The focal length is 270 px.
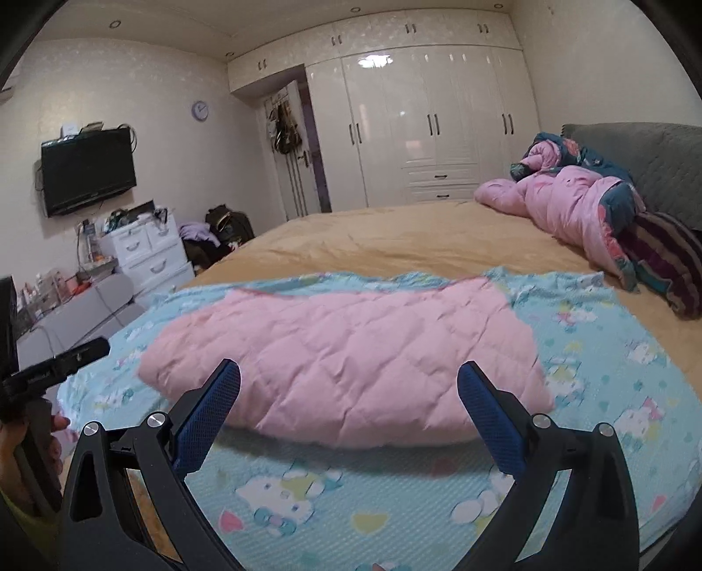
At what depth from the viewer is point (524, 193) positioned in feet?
3.579

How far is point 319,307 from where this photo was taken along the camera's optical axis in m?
0.423

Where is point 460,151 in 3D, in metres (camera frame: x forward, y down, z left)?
(2.291, -1.384, -1.111)

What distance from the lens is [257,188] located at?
10.400ft

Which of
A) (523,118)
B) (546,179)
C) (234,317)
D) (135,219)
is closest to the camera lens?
(234,317)

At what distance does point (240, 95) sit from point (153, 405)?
3.631 m

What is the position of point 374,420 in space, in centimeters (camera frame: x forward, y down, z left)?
(24.5, 13.1, -2.5)

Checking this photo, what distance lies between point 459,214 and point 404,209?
16.00 inches

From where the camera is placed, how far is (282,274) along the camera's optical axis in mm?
886

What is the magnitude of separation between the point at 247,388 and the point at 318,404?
91 mm

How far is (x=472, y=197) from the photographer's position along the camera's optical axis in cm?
247.9

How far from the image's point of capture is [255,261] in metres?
1.085

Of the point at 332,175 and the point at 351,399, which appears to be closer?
the point at 351,399

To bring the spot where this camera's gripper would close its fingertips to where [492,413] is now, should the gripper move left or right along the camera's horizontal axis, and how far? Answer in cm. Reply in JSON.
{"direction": "right", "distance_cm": 4.7}

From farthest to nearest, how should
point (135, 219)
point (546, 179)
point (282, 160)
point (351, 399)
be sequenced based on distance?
point (282, 160)
point (135, 219)
point (546, 179)
point (351, 399)

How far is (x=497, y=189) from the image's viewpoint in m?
1.320

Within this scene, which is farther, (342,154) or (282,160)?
(282,160)

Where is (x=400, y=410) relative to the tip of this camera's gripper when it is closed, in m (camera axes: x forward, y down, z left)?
(0.112, 0.082, -0.049)

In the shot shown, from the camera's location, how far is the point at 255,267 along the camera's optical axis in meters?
1.004

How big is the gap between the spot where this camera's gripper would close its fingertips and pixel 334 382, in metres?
0.175

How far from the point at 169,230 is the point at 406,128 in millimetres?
2312

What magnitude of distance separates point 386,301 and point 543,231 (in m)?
0.947

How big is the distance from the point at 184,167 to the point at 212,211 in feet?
1.787

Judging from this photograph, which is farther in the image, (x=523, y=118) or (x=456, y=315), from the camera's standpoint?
(x=523, y=118)

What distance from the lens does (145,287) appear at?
134.3 centimetres

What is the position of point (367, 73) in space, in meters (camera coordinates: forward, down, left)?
(2.088, -2.198, -0.177)

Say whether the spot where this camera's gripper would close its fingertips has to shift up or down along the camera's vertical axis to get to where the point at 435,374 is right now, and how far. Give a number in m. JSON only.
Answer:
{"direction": "down", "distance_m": 0.052}
